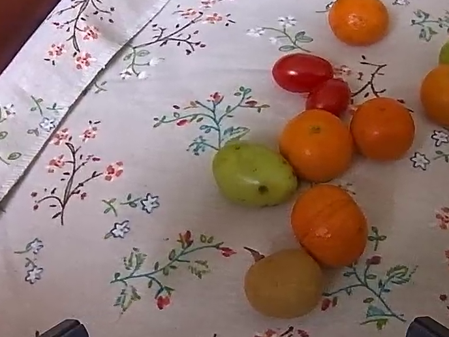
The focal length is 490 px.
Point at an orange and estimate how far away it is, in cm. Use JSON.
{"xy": [329, 224], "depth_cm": 18.2}
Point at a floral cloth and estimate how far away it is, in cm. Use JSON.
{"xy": [76, 198], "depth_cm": 23.4}
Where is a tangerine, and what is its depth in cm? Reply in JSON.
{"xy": [358, 17], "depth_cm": 25.0}
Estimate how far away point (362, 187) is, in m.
0.22
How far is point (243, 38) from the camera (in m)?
0.28
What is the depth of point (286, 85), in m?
0.24
